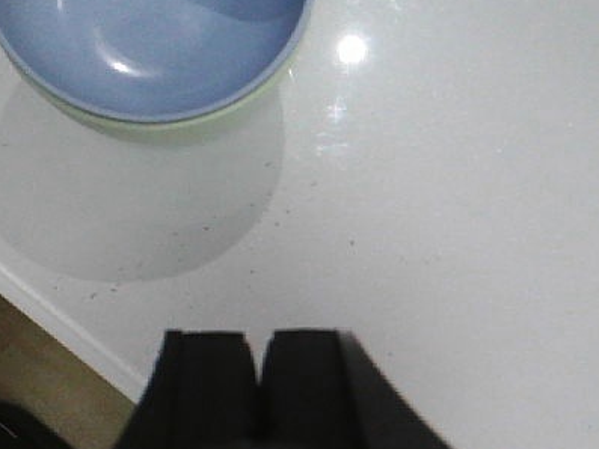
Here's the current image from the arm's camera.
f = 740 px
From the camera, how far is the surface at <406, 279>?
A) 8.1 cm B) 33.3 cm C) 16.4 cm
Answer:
B
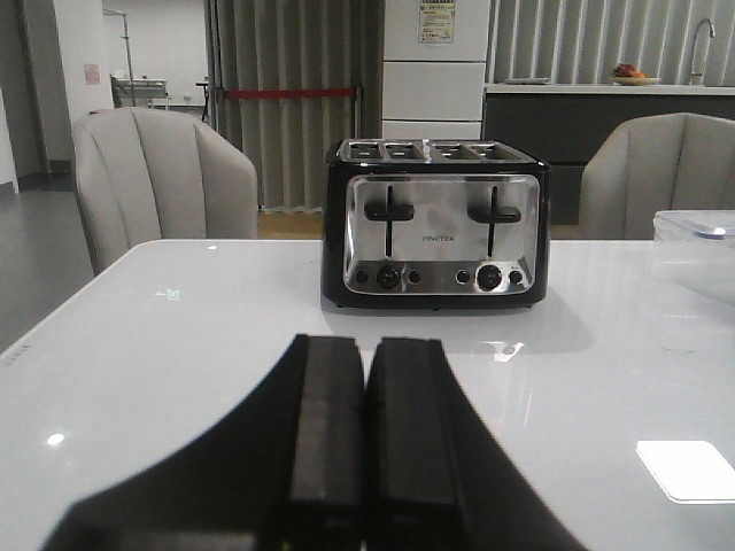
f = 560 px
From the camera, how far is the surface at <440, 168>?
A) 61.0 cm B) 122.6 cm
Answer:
A
